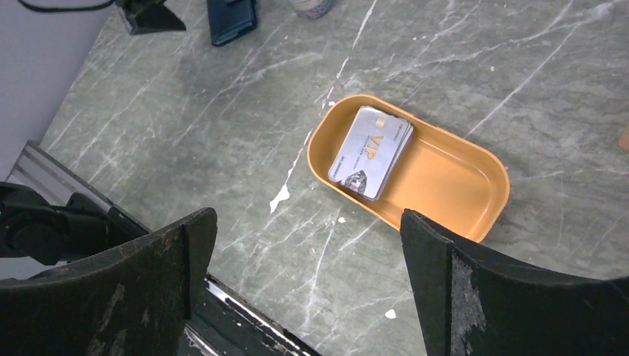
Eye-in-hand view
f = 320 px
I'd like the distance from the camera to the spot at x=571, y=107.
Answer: Measured from the camera, the spot at x=571, y=107 is 30.3 cm away.
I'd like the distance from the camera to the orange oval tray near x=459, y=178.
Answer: Measured from the camera, the orange oval tray near x=459, y=178 is 32.0 cm away.
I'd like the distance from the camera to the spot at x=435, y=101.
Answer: Measured from the camera, the spot at x=435, y=101 is 35.0 cm away.
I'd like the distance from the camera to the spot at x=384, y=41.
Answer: Measured from the camera, the spot at x=384, y=41 is 38.8 cm away.
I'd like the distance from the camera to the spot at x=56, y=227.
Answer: Measured from the camera, the spot at x=56, y=227 is 37.3 cm away.
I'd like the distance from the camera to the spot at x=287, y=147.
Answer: Measured from the camera, the spot at x=287, y=147 is 40.2 cm away.
